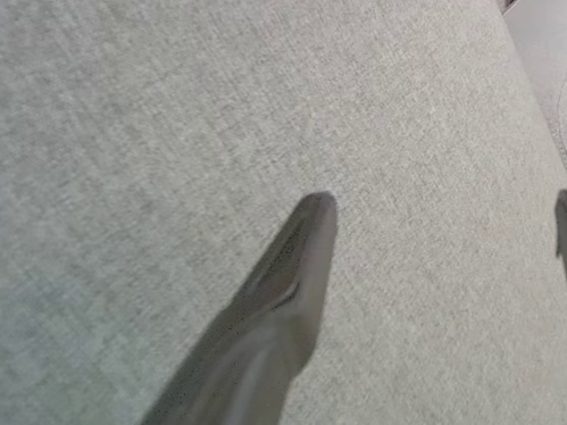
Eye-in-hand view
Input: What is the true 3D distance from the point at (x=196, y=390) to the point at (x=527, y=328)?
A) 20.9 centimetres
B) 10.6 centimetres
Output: A)
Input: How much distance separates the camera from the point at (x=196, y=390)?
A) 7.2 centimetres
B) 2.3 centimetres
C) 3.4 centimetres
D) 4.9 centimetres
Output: A)
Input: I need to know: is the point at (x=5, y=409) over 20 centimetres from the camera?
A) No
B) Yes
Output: A)
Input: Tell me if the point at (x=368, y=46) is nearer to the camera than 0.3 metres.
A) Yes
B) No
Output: A)
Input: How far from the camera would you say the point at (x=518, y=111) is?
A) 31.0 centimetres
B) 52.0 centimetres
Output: A)
